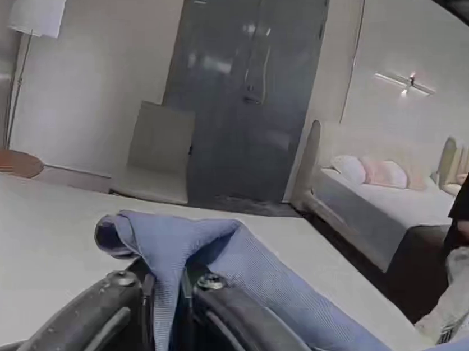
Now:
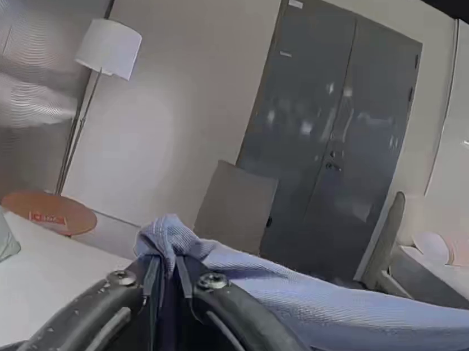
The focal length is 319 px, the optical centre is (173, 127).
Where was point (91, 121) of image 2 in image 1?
[27, 79]
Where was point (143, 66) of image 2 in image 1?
[69, 24]
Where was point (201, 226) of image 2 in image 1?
[131, 160]
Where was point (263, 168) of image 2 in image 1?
[185, 105]
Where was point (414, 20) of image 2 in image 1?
out of view
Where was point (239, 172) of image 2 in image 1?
[162, 109]
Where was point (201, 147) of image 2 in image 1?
[128, 92]
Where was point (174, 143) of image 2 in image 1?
[103, 90]
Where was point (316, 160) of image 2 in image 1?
[235, 95]
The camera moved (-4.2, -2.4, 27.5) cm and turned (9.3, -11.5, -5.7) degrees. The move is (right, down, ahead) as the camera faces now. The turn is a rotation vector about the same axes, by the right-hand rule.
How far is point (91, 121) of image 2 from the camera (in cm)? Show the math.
Match in image 1: (27, 79)
Lens distortion: too large to triangulate
Estimated depth: about 260.4 cm
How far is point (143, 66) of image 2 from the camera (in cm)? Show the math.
Match in image 1: (69, 24)
Lens distortion: too large to triangulate
Estimated depth: about 256.7 cm
